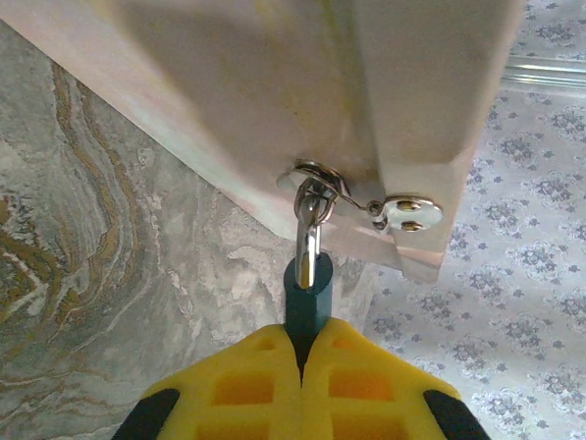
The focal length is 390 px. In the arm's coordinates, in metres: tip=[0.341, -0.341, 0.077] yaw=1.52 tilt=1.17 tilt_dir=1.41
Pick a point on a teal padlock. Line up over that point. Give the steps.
Teal padlock: pixel (307, 298)
Going straight down, the gripper lands at: (115, 283)
Offset right in the image ≈ 0.000 m
Offset up in the image ≈ 0.018 m (measured in the arm's xy plane; from this camera angle, the point appears below the landing spot)
Image right, in the arm's axes = (cos(yaw), sin(yaw)) = (cos(1.52), sin(1.52)) = (0.051, 0.999)
Image up, in the arm's axes = (-sin(yaw), cos(yaw)) = (-0.999, 0.051)
Move = offset right × image right + offset up × image up = 0.000 × (0.051, 0.999) + 0.018 × (-0.999, 0.051) = (-0.018, 0.001) m
Goal = tip + move = (0.341, -0.341) + (-0.018, 0.001) = (0.323, -0.340) m
Distance to move = √((-0.018)² + 0.001²) = 0.018 m
Lined up to begin with (within 0.02 m)? 0.018 < 0.02, so yes
